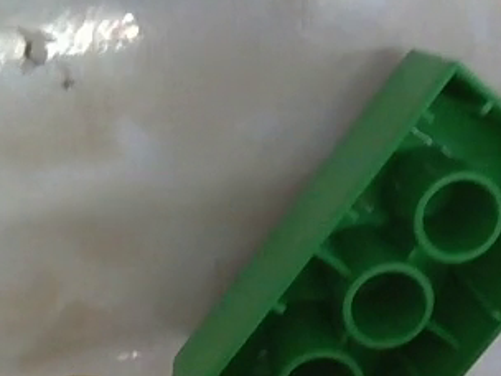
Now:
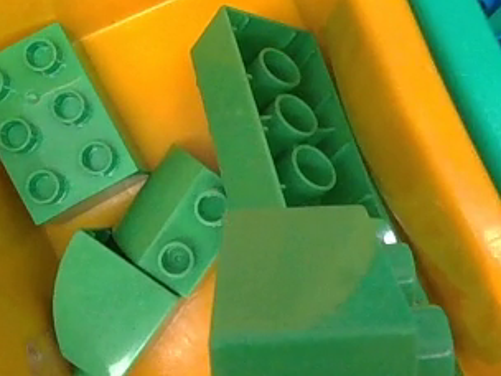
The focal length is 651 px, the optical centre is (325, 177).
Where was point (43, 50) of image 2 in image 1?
out of view
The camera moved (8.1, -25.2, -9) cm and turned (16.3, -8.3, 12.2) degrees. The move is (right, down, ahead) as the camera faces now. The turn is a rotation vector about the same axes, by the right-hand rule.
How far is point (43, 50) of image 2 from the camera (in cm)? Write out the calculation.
Match in image 1: out of view, so can't triangulate
Depth by eye ≈ 17.5 cm
